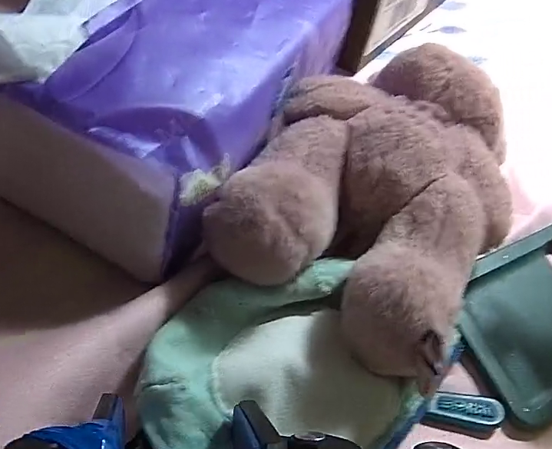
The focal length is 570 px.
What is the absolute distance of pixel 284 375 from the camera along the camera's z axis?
162 mm

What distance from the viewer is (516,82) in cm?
33.6

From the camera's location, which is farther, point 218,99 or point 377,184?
point 377,184

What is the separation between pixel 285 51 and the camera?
0.20 metres

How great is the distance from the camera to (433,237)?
0.590ft

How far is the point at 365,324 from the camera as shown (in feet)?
0.54

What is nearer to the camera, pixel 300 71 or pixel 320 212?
pixel 320 212

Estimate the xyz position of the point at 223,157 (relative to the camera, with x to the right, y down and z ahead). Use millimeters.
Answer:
(-16, -20, 170)

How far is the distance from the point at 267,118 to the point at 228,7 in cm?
4.4

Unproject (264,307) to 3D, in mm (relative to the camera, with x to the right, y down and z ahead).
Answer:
(-3, 25, 175)

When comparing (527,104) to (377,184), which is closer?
(377,184)

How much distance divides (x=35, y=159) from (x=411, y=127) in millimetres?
128

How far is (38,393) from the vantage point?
0.493 ft

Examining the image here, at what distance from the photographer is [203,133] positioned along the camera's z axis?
0.17 m

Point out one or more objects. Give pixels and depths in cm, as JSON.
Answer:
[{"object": "teal plush", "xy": [247, 376], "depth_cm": 15.8}, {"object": "glossy purple plastic tissue pack", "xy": [139, 76], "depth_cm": 16.1}, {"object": "brown bear", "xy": [369, 184], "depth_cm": 19.3}]

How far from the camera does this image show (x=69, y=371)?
6.15 inches

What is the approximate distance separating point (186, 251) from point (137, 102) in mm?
50

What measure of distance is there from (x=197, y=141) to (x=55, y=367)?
0.08 metres
